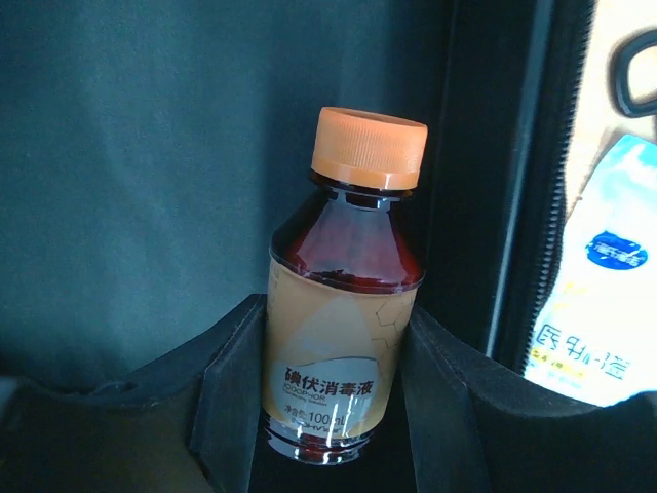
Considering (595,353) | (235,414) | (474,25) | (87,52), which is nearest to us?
(235,414)

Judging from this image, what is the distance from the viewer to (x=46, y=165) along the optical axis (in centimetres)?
18.5

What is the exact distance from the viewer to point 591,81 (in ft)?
0.591

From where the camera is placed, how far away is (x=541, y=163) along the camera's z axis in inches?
4.22

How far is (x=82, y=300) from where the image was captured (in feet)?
0.667

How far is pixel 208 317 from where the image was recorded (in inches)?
8.22

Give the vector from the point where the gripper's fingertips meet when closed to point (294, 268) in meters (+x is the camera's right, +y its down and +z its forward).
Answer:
(-0.010, -0.015, -0.039)

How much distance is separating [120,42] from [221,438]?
157mm

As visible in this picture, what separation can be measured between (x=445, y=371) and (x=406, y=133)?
54 millimetres

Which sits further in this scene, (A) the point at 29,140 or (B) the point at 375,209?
(A) the point at 29,140

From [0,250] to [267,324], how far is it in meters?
0.145

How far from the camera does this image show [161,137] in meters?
0.184

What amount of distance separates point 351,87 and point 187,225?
9.1 cm

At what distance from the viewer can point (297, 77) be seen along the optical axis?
6.97 inches

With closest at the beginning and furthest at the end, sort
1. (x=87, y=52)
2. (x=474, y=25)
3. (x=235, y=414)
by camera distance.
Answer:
1. (x=235, y=414)
2. (x=474, y=25)
3. (x=87, y=52)

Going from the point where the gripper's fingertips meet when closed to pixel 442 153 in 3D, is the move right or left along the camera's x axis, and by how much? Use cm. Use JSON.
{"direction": "right", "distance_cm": 4.2}

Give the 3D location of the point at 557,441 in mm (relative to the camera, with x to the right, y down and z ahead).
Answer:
(25, 21, 47)

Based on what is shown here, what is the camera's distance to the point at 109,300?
204 mm

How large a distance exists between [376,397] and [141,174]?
13.5 centimetres

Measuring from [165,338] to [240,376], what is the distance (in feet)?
0.408

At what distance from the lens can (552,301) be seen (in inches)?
7.96

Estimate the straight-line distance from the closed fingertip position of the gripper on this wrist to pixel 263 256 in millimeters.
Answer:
61

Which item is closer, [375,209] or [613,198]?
[375,209]

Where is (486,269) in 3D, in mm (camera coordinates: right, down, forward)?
(45, 7, 126)

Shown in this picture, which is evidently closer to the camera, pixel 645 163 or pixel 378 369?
pixel 378 369

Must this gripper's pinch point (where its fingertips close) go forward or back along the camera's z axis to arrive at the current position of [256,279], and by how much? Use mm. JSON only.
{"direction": "forward", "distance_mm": 54}

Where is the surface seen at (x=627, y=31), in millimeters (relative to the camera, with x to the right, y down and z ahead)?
(120, -86, 174)
